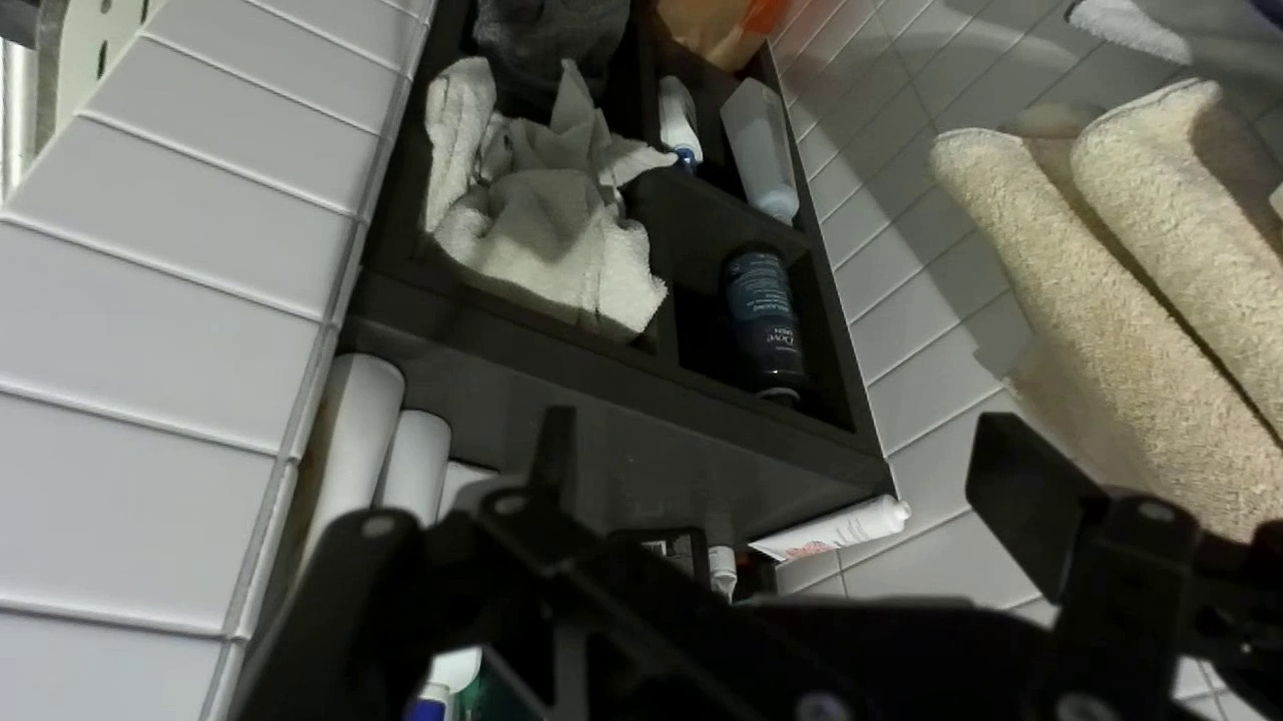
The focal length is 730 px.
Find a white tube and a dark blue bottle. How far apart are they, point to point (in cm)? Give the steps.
White tube: pixel (831, 529), depth ≈ 58.4 cm
Dark blue bottle: pixel (762, 314), depth ≈ 72.8 cm
Offset in the image plane ≈ 18.2 cm
Depth offset = 72.8 − 58.4 = 14.4 cm
Distance = √(offset in the image plane² + depth offset²) = √(18.2² + 14.4²) = 23.2 cm
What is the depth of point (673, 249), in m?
0.780
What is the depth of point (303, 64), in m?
0.447
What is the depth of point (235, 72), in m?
0.414
